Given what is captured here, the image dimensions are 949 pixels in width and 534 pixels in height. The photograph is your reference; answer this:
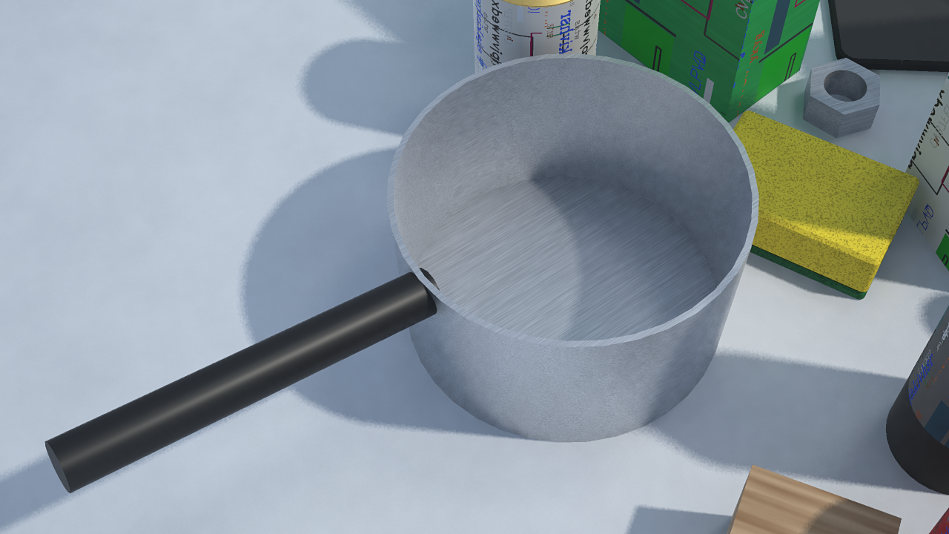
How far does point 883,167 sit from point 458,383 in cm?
25.4

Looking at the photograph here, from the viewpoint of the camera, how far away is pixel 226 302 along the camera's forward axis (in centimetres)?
63.4

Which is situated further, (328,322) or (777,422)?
(777,422)

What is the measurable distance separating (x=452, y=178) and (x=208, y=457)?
7.47 inches

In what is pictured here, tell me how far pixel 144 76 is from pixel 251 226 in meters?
0.14

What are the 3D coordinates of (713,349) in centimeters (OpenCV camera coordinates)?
(11.7, 4.0, 58.8)

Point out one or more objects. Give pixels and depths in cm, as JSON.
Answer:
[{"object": "pot", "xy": [522, 246], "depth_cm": 64.6}]

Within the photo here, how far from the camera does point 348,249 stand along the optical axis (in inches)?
25.66

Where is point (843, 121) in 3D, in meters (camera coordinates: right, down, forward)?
(0.207, -0.082, 0.677)

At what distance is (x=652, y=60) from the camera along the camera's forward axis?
2.340ft

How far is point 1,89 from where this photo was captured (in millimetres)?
724

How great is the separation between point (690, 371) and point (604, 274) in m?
0.09

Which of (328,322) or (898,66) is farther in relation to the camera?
(898,66)

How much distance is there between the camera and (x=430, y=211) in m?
0.63

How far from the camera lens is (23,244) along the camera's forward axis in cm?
65.9

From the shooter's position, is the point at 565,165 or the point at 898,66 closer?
the point at 565,165

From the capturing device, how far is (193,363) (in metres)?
0.61

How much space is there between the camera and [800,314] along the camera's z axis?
2.042 ft
